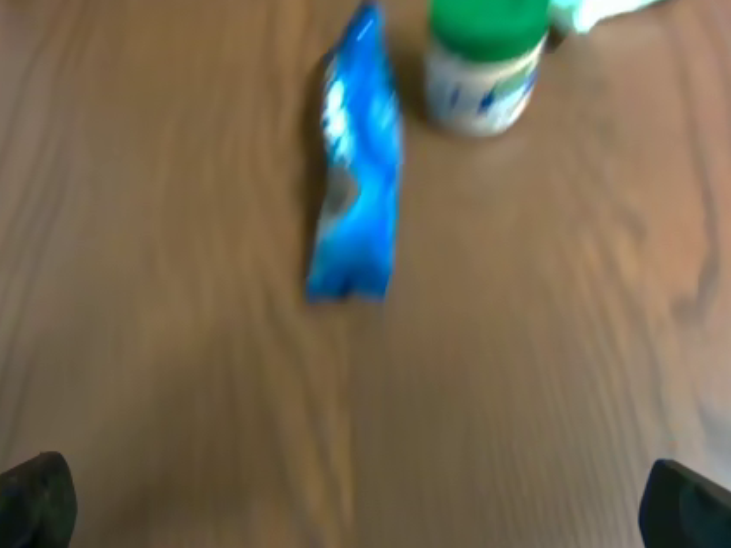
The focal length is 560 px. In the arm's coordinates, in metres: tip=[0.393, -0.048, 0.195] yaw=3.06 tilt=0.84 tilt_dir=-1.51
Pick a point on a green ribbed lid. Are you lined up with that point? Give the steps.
Green ribbed lid: at (489, 30)
Going straight down, the gripper lands at: (421, 535)
Offset right in the picture ≈ 0.051 m
Offset up in the picture ≈ 0.246 m
Picture right, in the arm's axes = (cos(yaw), sin(yaw)) = (cos(3.06), sin(3.06)) = (-0.997, 0.082)
Picture up, in the arm's axes = (-sin(yaw), cos(yaw)) = (-0.082, -0.997)
Move = offset right * picture right + offset up * picture up = 0.051 * (-0.997, 0.082) + 0.246 * (-0.082, -0.997) = (-0.071, -0.241) m
New position = tip + move = (0.393, -0.048) + (-0.071, -0.241) = (0.322, -0.289) m
Length of the move = sqrt((-0.071)^2 + (-0.241)^2) = 0.251 m
Lined up (within 0.02 m)? 0.251 >= 0.02, so no
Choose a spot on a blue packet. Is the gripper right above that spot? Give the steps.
Blue packet: at (363, 142)
Going straight down, the gripper lands at: (421, 535)
Offset right in the picture ≈ -0.023 m
Offset up in the picture ≈ 0.217 m
Picture right, in the arm's axes = (cos(yaw), sin(yaw)) = (cos(3.06), sin(3.06)) = (-0.997, 0.082)
Picture up, in the arm's axes = (-sin(yaw), cos(yaw)) = (-0.082, -0.997)
Move = offset right * picture right + offset up * picture up = -0.023 * (-0.997, 0.082) + 0.217 * (-0.082, -0.997) = (0.005, -0.218) m
New position = tip + move = (0.393, -0.048) + (0.005, -0.218) = (0.398, -0.266) m
Length of the move = sqrt(0.005^2 + (-0.218)^2) = 0.218 m
Lined up (within 0.02 m)? 0.218 >= 0.02, so no
